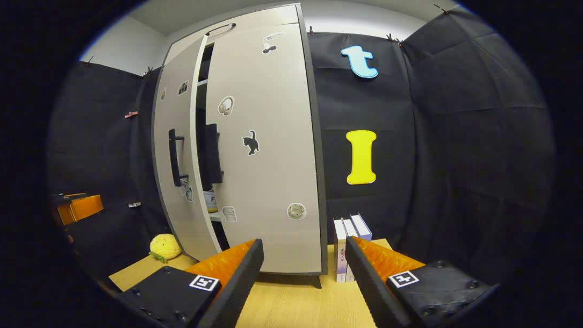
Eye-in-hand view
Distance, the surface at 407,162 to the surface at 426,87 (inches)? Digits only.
20.3
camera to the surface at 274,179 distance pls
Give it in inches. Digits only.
15.4
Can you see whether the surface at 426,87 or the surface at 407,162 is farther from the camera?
surface at 407,162
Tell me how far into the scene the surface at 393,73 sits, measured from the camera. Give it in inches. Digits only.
30.8
